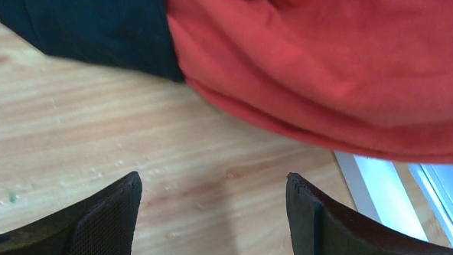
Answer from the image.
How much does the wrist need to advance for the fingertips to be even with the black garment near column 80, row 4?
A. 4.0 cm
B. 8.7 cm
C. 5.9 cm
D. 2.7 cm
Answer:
B. 8.7 cm
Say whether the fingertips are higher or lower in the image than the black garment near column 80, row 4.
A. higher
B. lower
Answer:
B. lower
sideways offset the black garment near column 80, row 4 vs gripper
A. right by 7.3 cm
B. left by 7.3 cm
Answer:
B. left by 7.3 cm
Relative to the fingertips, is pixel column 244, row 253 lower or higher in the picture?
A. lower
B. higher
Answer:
A. lower
